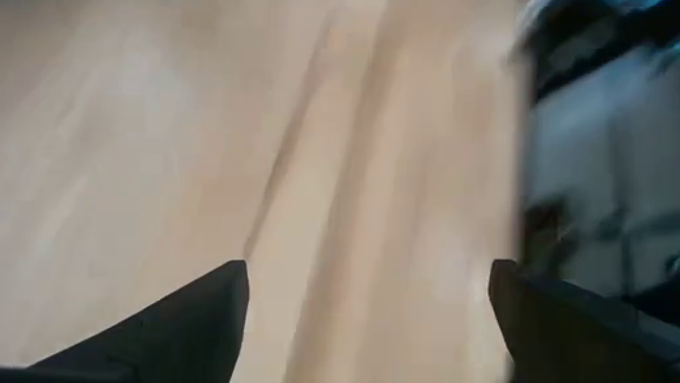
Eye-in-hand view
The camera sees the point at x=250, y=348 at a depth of 9.6 in.
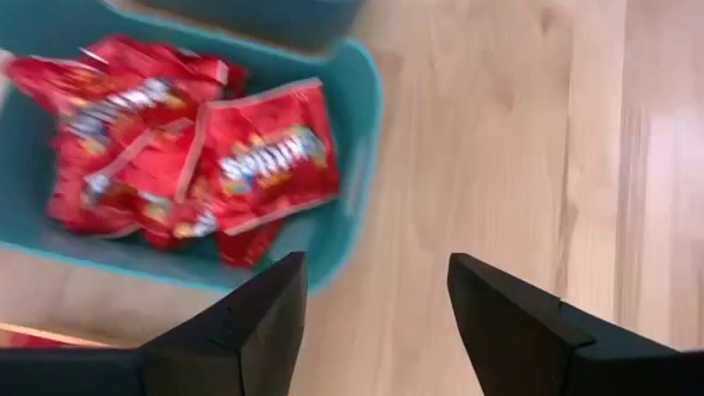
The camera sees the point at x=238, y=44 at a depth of 9.2 in.
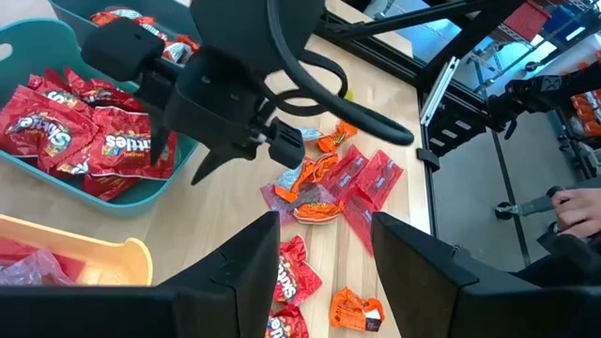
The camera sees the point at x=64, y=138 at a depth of 11.5 in.
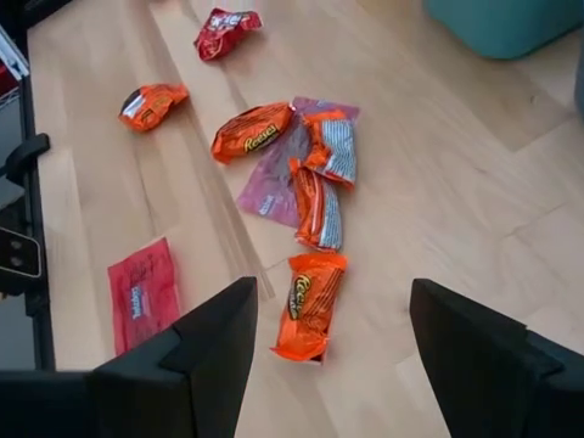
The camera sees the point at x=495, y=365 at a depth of 2.7 in.
